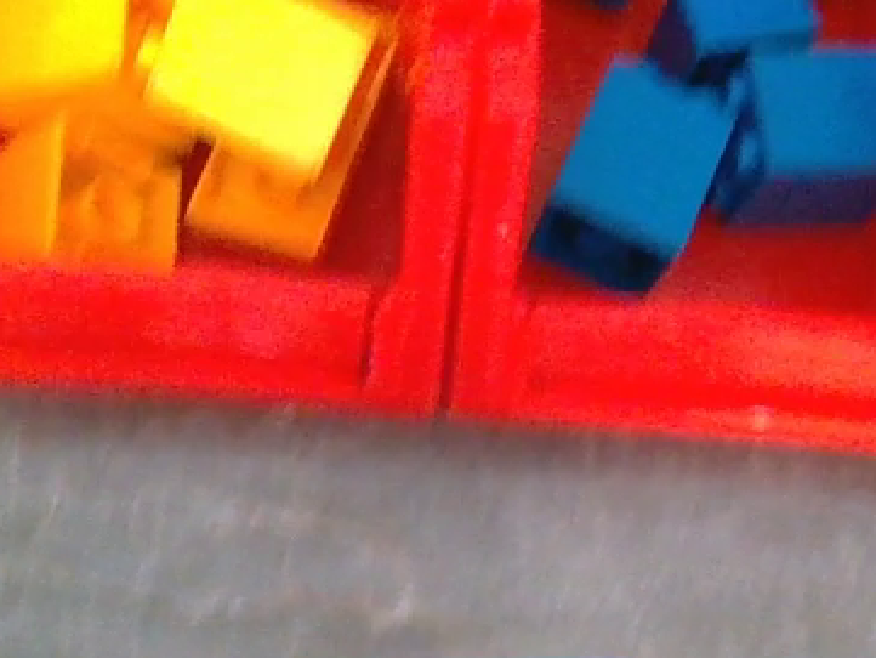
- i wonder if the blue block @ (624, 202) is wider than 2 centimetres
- yes
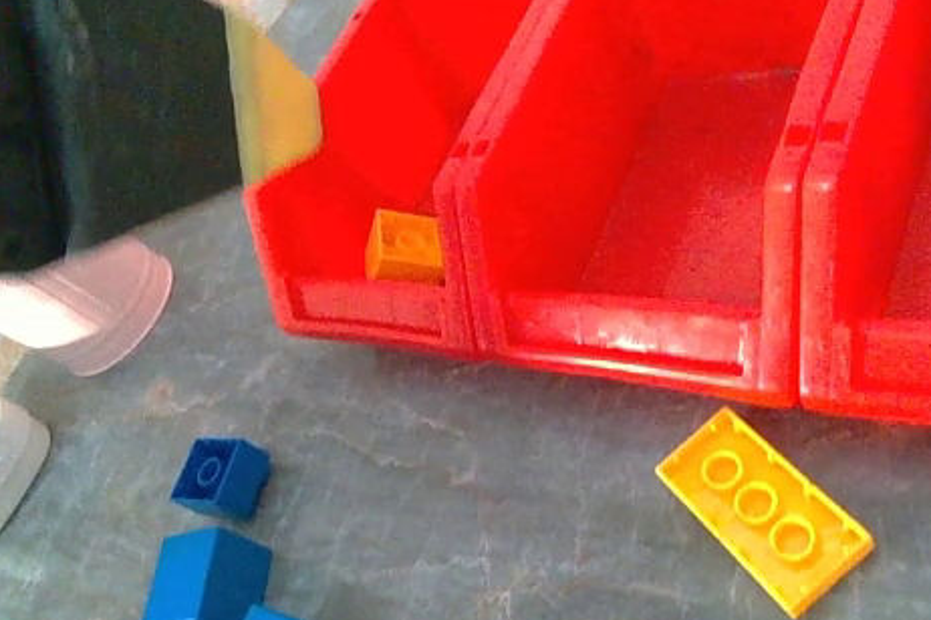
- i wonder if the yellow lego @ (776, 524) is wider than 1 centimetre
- yes
